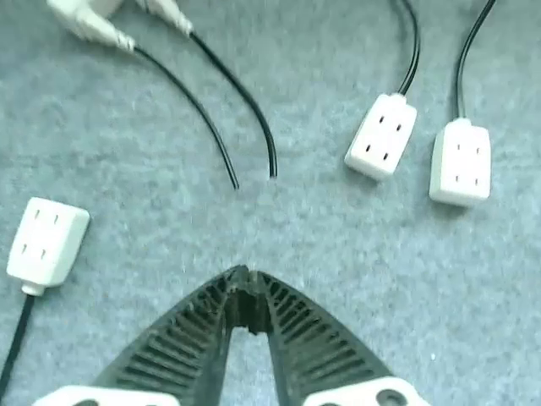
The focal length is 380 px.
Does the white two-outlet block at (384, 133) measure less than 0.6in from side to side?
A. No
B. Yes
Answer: A.
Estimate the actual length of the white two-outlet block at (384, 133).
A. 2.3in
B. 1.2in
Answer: A.
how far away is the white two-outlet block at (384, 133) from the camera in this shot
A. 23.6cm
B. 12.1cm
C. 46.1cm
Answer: A.
